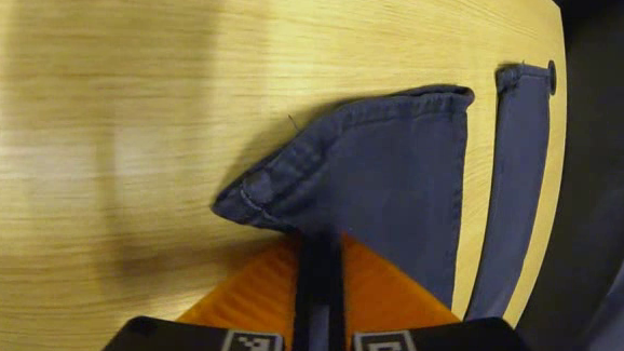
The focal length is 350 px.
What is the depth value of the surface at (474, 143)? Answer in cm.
approx. 25.1 centimetres
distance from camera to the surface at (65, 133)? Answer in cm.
approx. 8.8 centimetres
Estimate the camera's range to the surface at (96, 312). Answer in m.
approx. 0.106 metres
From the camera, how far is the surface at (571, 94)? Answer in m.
approx. 0.482 metres
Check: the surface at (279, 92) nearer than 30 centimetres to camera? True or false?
true
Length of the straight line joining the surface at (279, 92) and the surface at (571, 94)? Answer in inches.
approx. 23.9 inches
